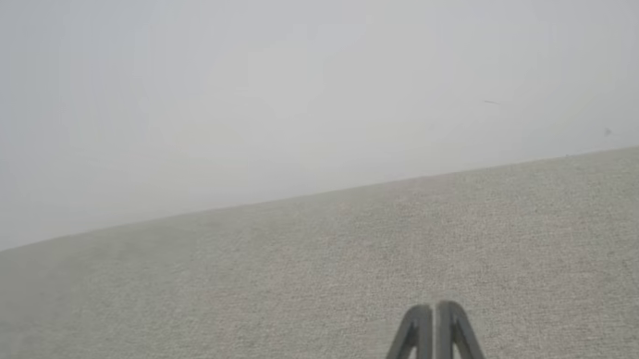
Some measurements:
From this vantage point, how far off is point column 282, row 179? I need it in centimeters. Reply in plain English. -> 64.9cm from the camera.
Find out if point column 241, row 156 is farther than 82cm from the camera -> Nope.
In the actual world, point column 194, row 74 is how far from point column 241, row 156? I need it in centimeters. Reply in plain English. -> Around 11.1cm.
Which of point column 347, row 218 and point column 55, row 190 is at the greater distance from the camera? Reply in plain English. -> That's point column 55, row 190.
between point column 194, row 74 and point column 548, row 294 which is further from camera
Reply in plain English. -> Farther: point column 194, row 74
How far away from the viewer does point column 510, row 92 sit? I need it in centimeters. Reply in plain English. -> 55.4cm or so.
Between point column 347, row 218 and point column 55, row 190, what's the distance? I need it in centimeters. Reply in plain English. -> approx 48.2cm
